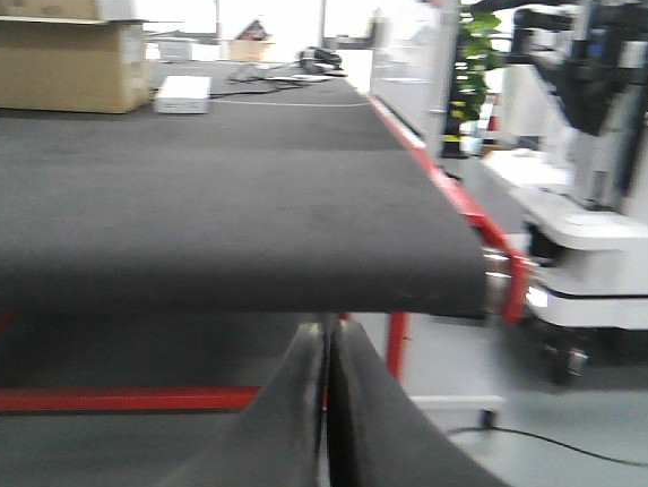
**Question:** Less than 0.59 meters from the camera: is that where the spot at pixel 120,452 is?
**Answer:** No.

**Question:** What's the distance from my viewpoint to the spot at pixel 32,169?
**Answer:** Estimated at 1.00 meters.

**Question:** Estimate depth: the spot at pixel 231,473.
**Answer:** That's 0.07 meters.

